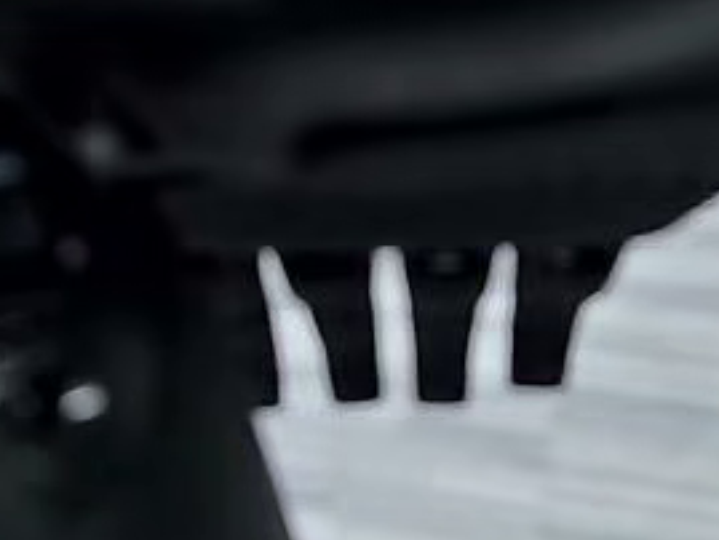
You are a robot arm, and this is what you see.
### How far is the surface at (212, 282) from the surface at (183, 418) (inches)?
0.5 inches

### How far away does the surface at (311, 244) sit from the point where this was shot (inches)?
2.9 inches

### Distance of the surface at (116, 477) from the lens (inches)?
2.2 inches

### Could you check which is nearer to the camera, the surface at (364, 525) or the surface at (231, 466)?
The surface at (231, 466)

